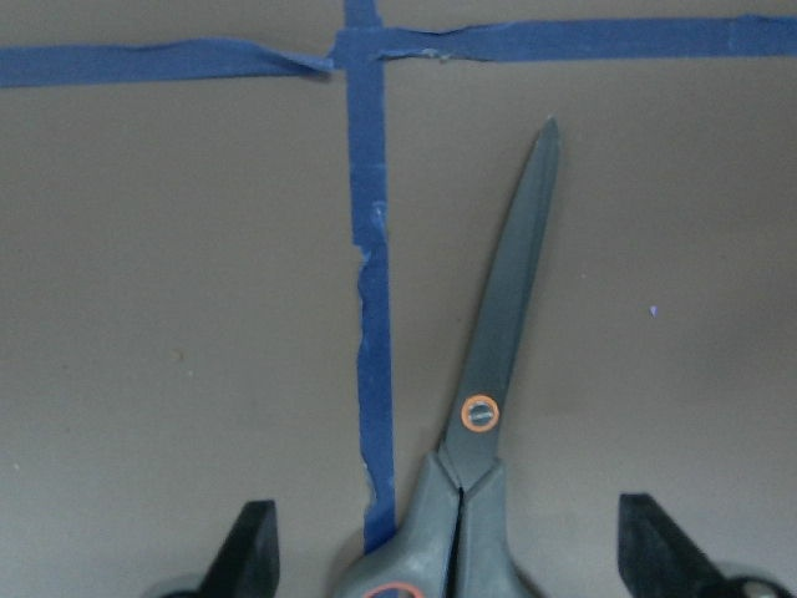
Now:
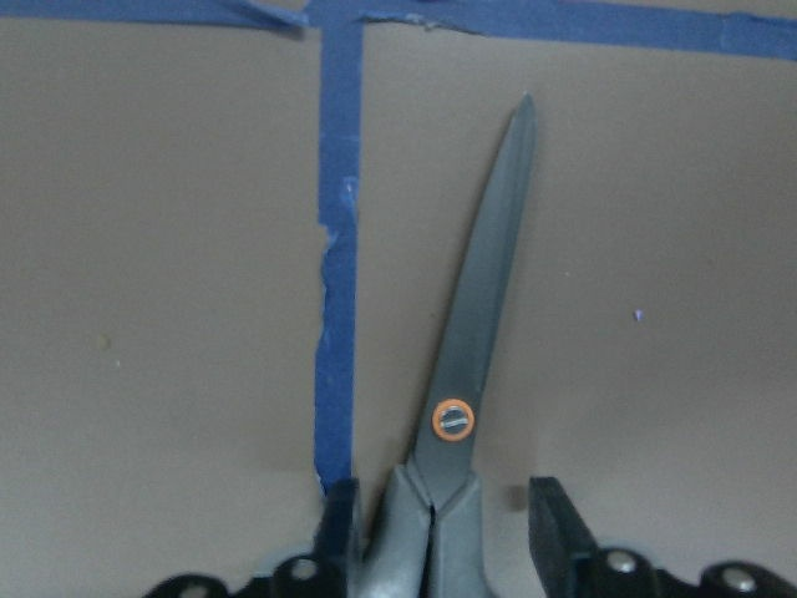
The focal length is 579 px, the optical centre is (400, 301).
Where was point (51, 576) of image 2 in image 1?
[148, 549]
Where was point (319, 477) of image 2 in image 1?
[365, 464]
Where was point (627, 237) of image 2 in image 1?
[640, 239]
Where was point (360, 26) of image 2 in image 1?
[380, 65]
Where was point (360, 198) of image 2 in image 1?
[389, 220]
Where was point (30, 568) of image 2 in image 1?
[131, 543]
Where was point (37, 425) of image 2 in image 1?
[128, 426]
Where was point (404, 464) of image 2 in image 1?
[436, 451]
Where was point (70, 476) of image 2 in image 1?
[158, 468]
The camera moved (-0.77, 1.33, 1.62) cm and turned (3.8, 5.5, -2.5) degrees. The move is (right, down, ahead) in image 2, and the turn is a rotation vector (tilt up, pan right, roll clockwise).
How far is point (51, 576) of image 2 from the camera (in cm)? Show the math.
In image 1: (148, 549)
Lens distortion: small
Without the rotation = (148, 549) rotated by (-3.8, -5.5, 2.5) degrees = (57, 596)
Parallax in y = 596 - 576 = 20 px
Pixels from centre = 596 - 301 = 295 px
Depth = (focal length * move down - pixels from centre * move ahead) / parallax = (579 * 1.33 - 295 * 1.62) / 20 = (770.07 - 477.9) / 20 = 292.17 / 20 = 14.6 cm
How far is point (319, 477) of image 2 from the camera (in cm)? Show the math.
In image 1: (365, 464)
Lens distortion: small
Without the rotation = (365, 464) rotated by (-3.8, -5.5, 2.5) degrees = (299, 505)
Parallax in y = 505 - 477 = 28 px
Pixels from centre = 505 - 301 = 204 px
Depth = (focal length * move down - pixels from centre * move ahead) / parallax = (579 * 1.33 - 204 * 1.62) / 28 = (770.07 - 330.48) / 28 = 439.59 / 28 = 15.7 cm
